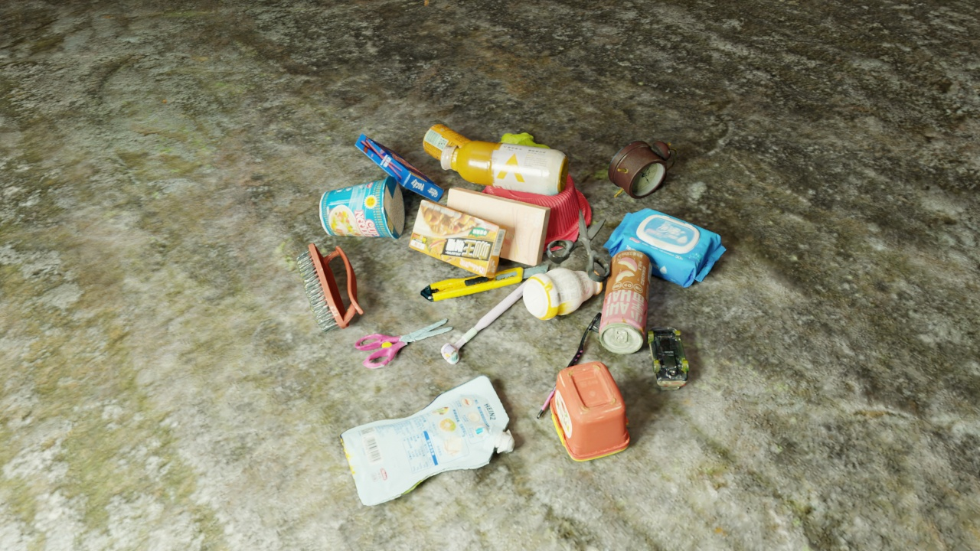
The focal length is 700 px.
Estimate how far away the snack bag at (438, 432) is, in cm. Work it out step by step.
Edges: (351, 473), (505, 410)
True size across the view ≈ 19.1 cm
Size in pixels = √((505 − 351)² + (473 − 410)²) = 166 px
Distance = focal length × true size / size in pixels = 700 × 19.1 / 166 = 80.5 cm
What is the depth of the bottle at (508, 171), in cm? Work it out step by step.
Edges: (450, 158), (567, 174)
True size across the view ≈ 17.7 cm
Size in pixels = √((567 − 450)² + (174 − 158)²) = 118 px
Distance = focal length × true size / size in pixels = 700 × 17.7 / 118 = 105.0 cm
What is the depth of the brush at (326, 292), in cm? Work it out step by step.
Edges: (314, 244), (340, 327)
True size across the view ≈ 12.2 cm
Size in pixels = √((340 − 314)² + (327 − 244)²) = 87 px
Distance = focal length × true size / size in pixels = 700 × 12.2 / 87 = 98.2 cm
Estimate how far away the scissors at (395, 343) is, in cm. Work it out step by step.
Edges: (356, 348), (452, 328)
True size across the view ≈ 13.2 cm
Size in pixels = √((452 − 356)² + (348 − 328)²) = 98 px
Distance = focal length × true size / size in pixels = 700 × 13.2 / 98 = 94.3 cm
